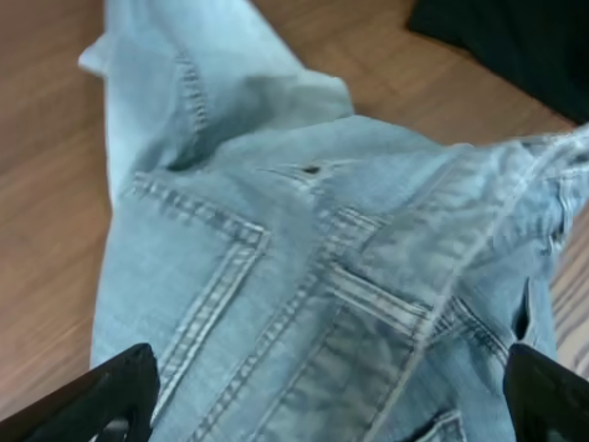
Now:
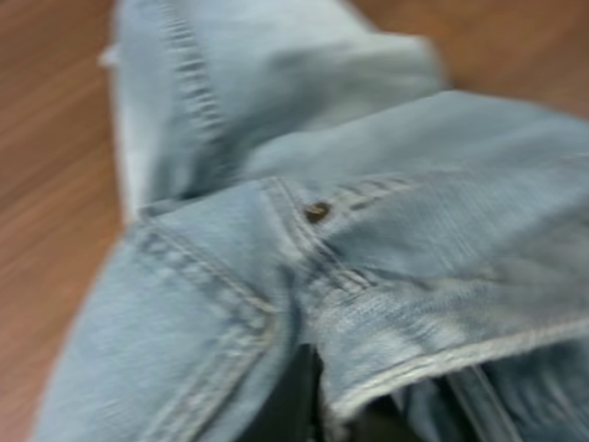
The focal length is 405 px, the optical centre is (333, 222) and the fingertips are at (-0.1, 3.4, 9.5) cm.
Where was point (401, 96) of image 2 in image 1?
[326, 116]
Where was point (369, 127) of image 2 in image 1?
[306, 134]
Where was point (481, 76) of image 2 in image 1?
[375, 107]
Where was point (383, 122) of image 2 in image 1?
[316, 131]
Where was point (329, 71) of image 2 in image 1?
[282, 93]
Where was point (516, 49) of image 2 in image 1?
[400, 91]
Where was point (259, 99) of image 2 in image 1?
[234, 107]
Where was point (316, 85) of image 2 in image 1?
[271, 101]
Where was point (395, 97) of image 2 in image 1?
[322, 116]
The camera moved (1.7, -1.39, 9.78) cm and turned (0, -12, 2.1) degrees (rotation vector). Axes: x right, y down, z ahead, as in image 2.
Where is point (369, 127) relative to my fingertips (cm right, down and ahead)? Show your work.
In image 1: (306, 134)
Lens distortion: small, but the point shifts too little to triangulate reliably
Estimated depth ≈ 23.1 cm
Right of the camera = (x − centre x) × depth / focal length = (369 − 333) × 23.1 / 405 = 2.1 cm
Down from the camera = (y − centre y) × depth / focal length = (127 − 222) × 23.1 / 405 = -5.4 cm
Offset = (right, down, depth) − fingertips = (2.1, -5.4, 23.1) − (-0.1, 3.4, 9.5) = (2.2, -8.8, 13.6) cm
Would the fingertips close on that exact spot? no
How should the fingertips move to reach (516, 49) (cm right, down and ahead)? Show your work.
In image 1: (400, 91)
Lens distortion: small
Corrected for the turn = (400, 91) rotated by (0, 12, -2.1) degrees = (486, 79)
Parallax in x = 486 − 516 = -30 px
Pixels from centre = 486 − 333 = 153 px
Depth = (focal length × move right − pixels from centre × move ahead) / parallax = (405 × 1.7 − 153 × 9.78) / (-30) = (688.5 − 1496.34) / (-30) = -807.84 / (-30) = 26.9 cm
Right of the camera ≈ 12.3 cm
Down from the camera ≈ -11.6 cm
Offset = (right, down, depth) − fingertips = (12.3, -11.6, 26.9) − (-0.1, 3.4, 9.5) = (12.4, -15.0, 17.4) cm
Would the fingertips close on that exact spot? no
